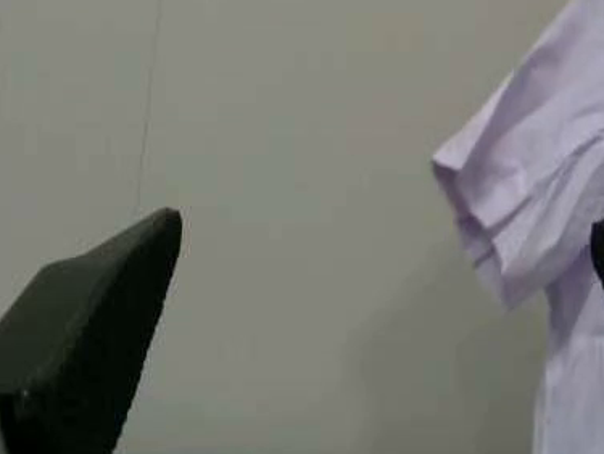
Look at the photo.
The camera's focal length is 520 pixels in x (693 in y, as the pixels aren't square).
- the surface at (x=469, y=34)/the surface at (x=213, y=2) closer to camera: surface at (x=213, y=2)
- measured distance the surface at (x=382, y=193) to the surface at (x=165, y=424) (mm): 313
- depth reading for the surface at (x=165, y=424) (mm): 580
- which farther the surface at (x=382, y=193) or the surface at (x=2, y=129): surface at (x=382, y=193)
- viewer distance to the surface at (x=384, y=156) (mm): 617
- the surface at (x=229, y=179) depth estimate (mm): 577
